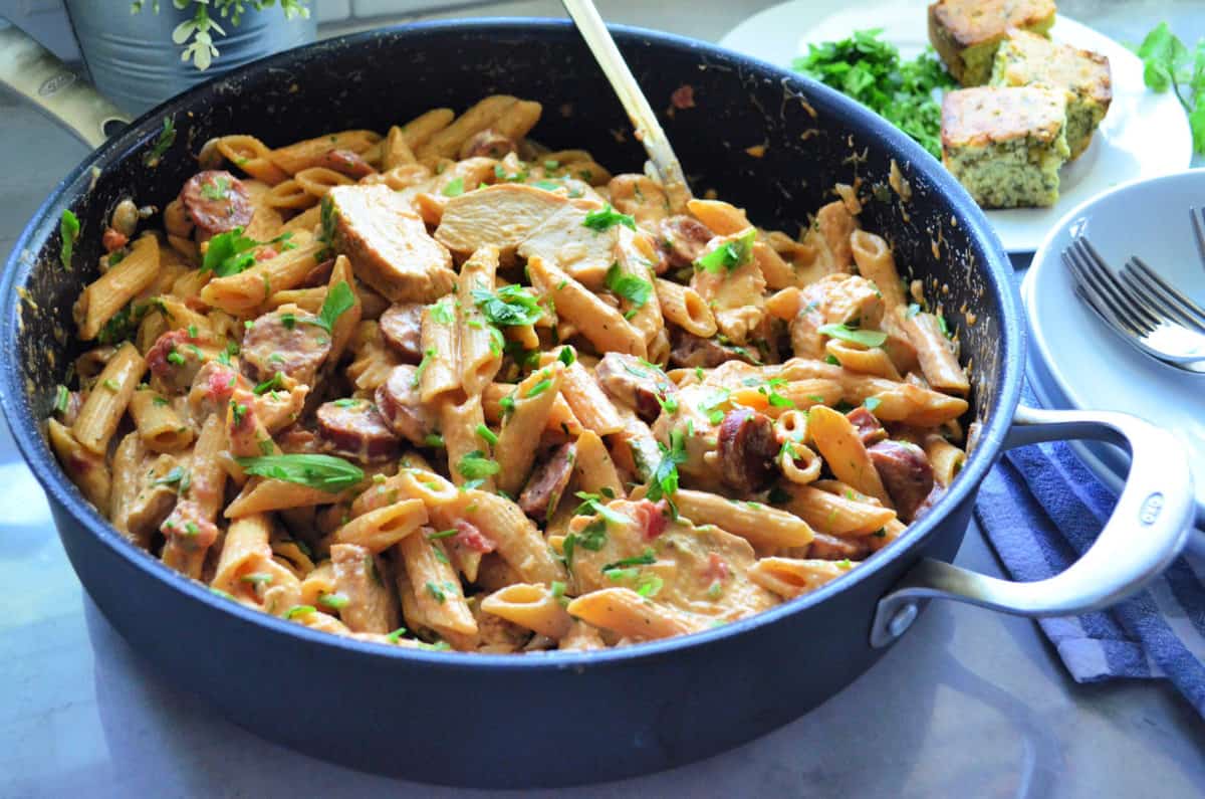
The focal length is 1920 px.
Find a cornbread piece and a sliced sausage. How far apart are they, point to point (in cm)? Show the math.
Cornbread piece: at (1005, 143), depth ≈ 70.8 cm
Sliced sausage: at (284, 347), depth ≈ 58.6 cm
Difference in the image plane ≈ 25.7 cm
Depth difference = 70.8 − 58.6 = 12.2 cm
Total distance = √(difference in the image plane² + depth difference²) = √(25.7² + 12.2²) = 28.4 cm
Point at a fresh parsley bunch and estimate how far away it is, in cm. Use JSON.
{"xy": [884, 82], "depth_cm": 78.4}
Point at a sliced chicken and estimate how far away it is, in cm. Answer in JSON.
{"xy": [495, 217], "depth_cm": 62.9}
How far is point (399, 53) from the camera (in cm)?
67.2
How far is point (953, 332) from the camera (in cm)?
61.5
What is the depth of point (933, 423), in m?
0.593
